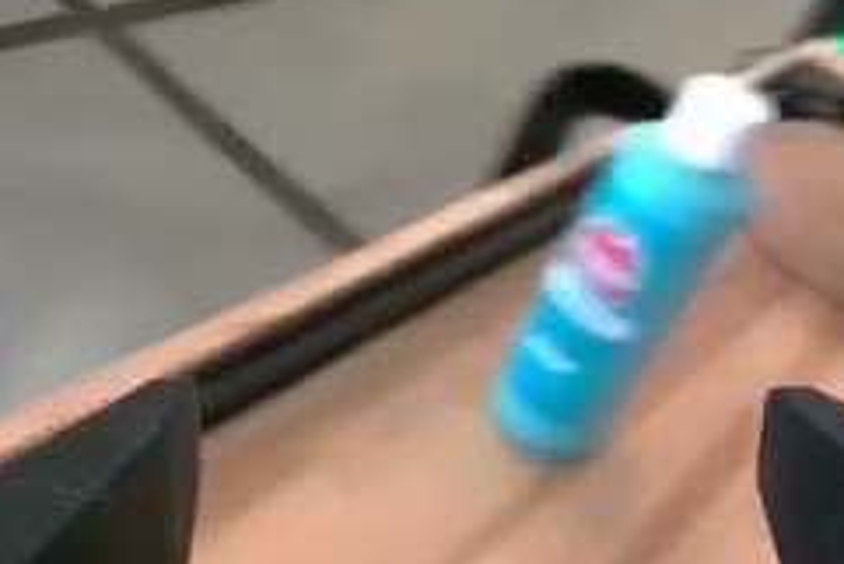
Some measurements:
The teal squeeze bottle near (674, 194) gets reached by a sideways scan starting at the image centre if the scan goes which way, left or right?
right
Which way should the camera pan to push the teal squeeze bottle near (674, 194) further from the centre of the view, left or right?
left
